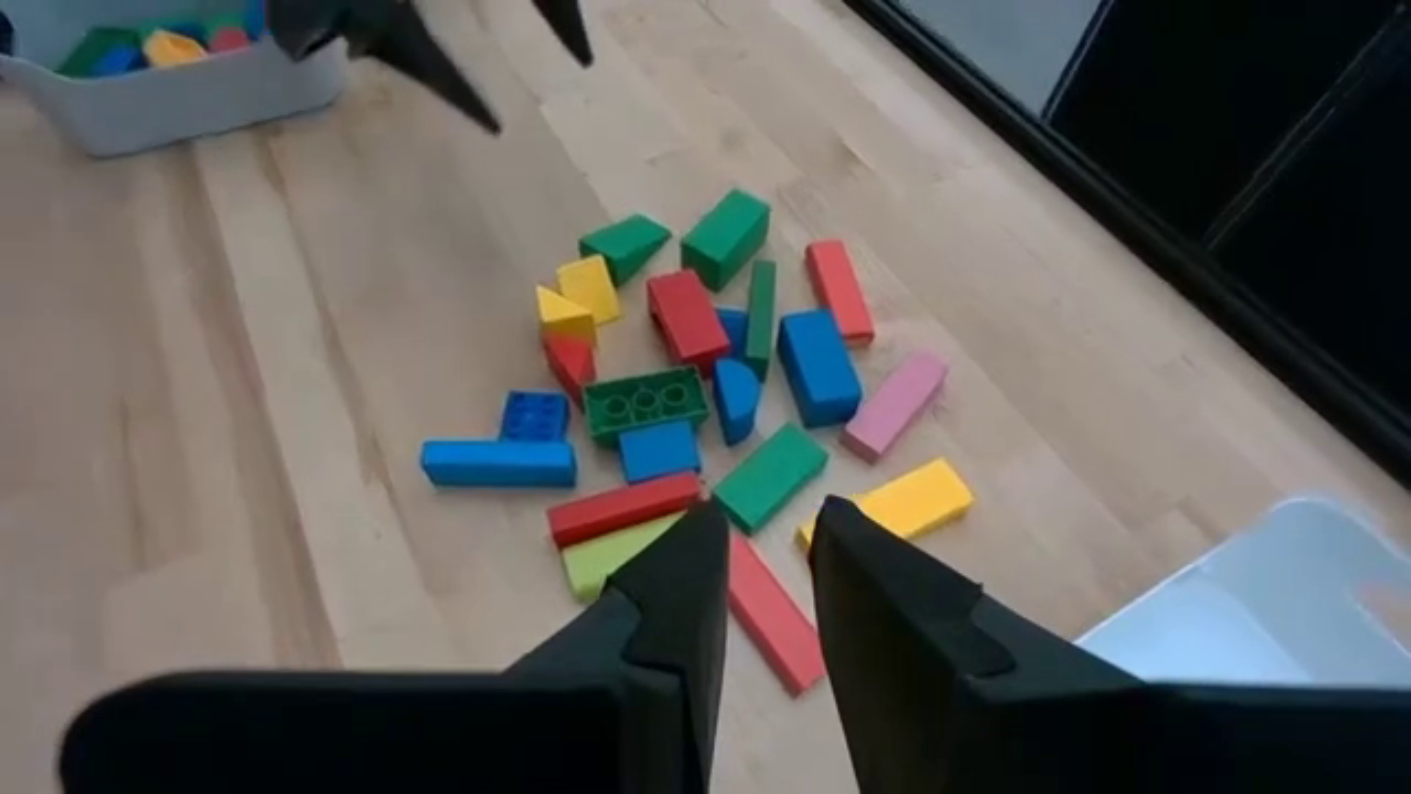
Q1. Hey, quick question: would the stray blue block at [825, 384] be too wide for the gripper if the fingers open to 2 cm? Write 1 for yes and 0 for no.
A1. 1

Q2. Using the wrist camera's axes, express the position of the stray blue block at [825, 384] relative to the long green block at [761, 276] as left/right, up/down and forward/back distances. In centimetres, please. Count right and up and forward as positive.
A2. 3.1, -6.7, -4.8

